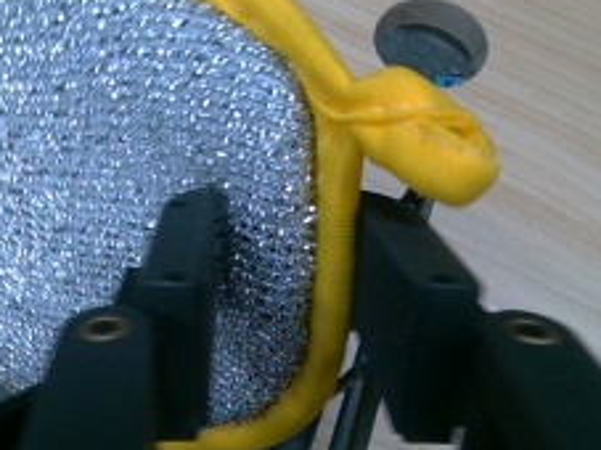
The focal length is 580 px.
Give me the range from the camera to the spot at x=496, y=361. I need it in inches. around 2.7 in
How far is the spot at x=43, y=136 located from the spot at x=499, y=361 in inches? around 3.7 in
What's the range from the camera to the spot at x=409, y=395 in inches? around 3.1 in
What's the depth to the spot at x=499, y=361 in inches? around 2.7 in
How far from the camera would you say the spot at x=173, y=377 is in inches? around 2.9 in
